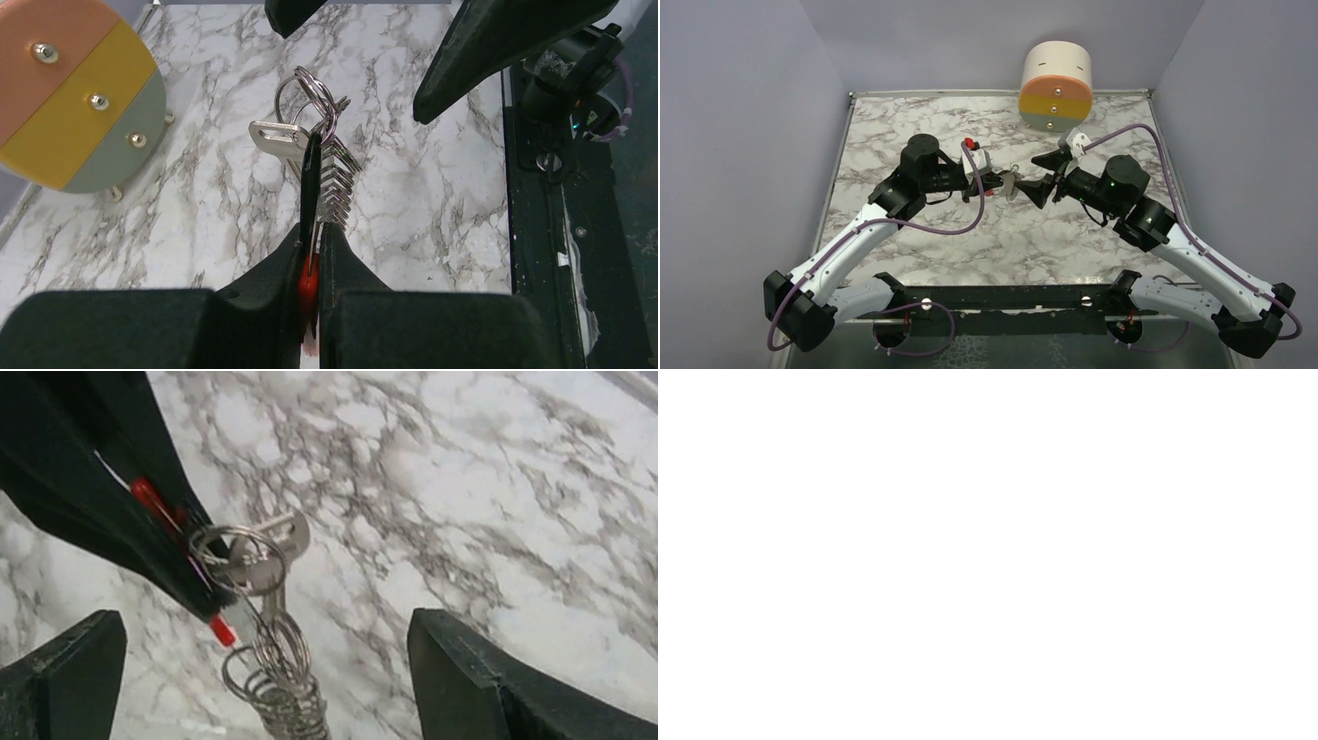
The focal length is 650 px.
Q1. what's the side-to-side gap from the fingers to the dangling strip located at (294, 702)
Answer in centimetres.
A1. Right: 0.6 centimetres

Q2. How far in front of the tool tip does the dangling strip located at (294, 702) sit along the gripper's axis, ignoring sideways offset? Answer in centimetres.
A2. 0.7 centimetres

